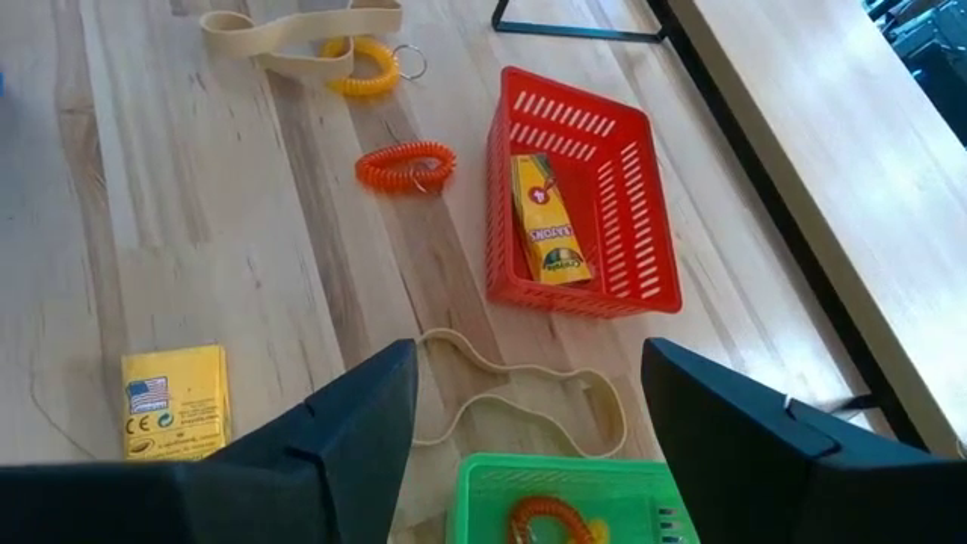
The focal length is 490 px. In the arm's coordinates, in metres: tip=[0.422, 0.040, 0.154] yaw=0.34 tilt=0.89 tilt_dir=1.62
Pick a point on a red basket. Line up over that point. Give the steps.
Red basket: pixel (582, 197)
Going straight down, the gripper lands at: (404, 450)
Offset right in the picture ≈ 0.118 m
Offset up in the picture ≈ 0.187 m
Picture right, in the arm's axes = (cos(yaw), sin(yaw)) = (cos(0.34), sin(0.34)) = (0.943, 0.333)
Picture up, in the arm's axes = (-sin(yaw), cos(yaw)) = (-0.333, 0.943)
Move = offset right × picture right + offset up × picture up = 0.118 × (0.943, 0.333) + 0.187 × (-0.333, 0.943) = (0.049, 0.216) m
Goal = tip + move = (0.422, 0.040) + (0.049, 0.216) = (0.471, 0.256) m
Distance to move = √(0.049² + 0.216²) = 0.221 m
Lined up to begin with (within 0.02 m)? 0.221 ≥ 0.02, so no
